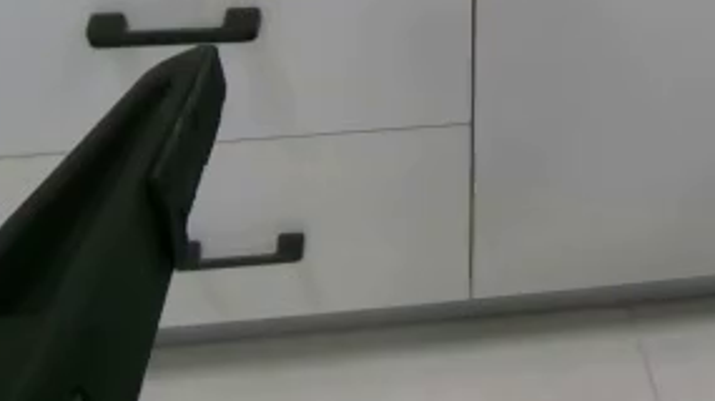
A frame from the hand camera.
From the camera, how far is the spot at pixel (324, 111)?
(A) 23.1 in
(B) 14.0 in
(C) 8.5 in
(A) 23.1 in
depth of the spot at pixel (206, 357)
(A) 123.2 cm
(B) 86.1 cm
(B) 86.1 cm
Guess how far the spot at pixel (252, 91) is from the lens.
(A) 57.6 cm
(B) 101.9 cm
(A) 57.6 cm
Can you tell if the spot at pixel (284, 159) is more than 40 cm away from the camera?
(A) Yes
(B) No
(A) Yes
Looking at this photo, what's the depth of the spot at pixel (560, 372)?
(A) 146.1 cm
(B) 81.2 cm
(B) 81.2 cm
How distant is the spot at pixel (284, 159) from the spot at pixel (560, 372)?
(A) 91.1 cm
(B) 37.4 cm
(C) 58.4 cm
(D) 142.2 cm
(B) 37.4 cm
